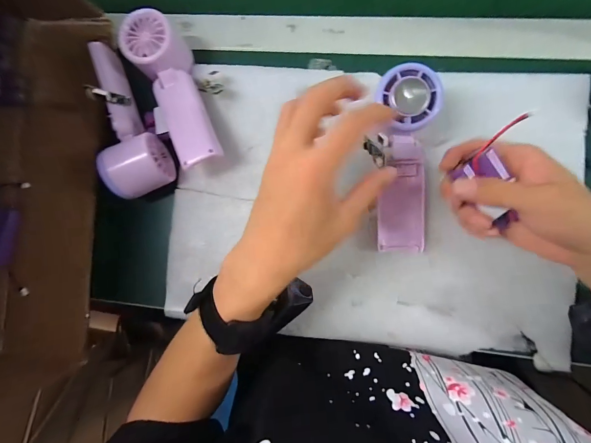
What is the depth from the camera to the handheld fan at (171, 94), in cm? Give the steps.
Opposite edges: (135, 10), (212, 156)
Real span across the view: about 17.1 cm
Span in the image = sqrt((212 - 135)^2 + (156 - 10)^2) = 165 px
Focal length: about 300 px
Distance = focal length * real span / span in the image = 300 * 17.1 / 165 = 31.1 cm
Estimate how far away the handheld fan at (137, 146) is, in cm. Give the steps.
Opposite edges: (88, 44), (164, 186)
Real span across the view: about 16.8 cm
Span in the image = sqrt((164 - 88)^2 + (186 - 44)^2) = 161 px
Distance = focal length * real span / span in the image = 300 * 16.8 / 161 = 31.3 cm
